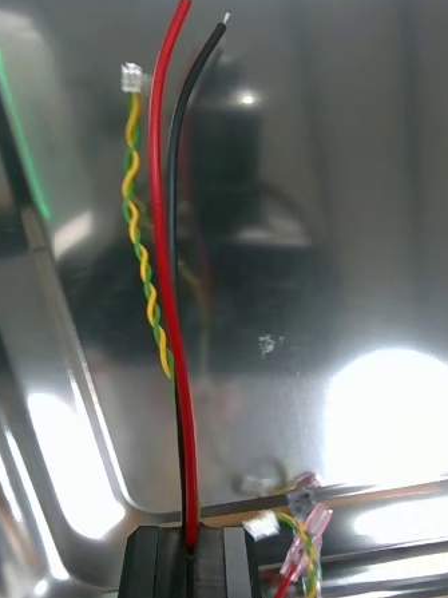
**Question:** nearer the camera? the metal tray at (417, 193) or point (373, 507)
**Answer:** the metal tray at (417, 193)

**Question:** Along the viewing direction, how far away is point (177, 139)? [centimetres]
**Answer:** ~12.5 cm

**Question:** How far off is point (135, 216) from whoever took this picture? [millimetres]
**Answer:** ~131 mm

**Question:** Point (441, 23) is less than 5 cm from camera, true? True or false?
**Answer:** false

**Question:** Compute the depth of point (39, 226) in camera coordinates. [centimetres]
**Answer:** ~13.2 cm

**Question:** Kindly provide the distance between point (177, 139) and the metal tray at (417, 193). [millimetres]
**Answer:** ~60 mm

